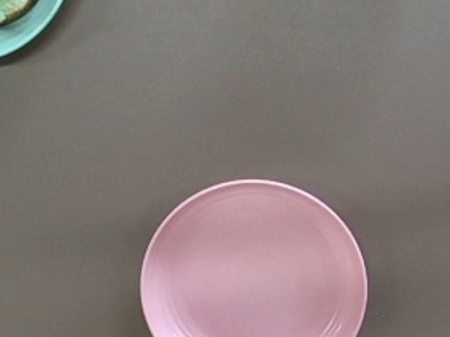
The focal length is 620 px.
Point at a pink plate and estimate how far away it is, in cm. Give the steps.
Position in the image: (255, 271)
Edges: (142, 287), (366, 287)
Span in the image = 366 - 142 = 224 px
Actual span ~ 19.7 cm
Distance from the camera = focal length * actual span / span in the image = 620 * 19.7 / 224 = 54.5 cm
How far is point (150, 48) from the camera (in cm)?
51.9
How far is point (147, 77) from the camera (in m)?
0.524
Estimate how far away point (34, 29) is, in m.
0.499
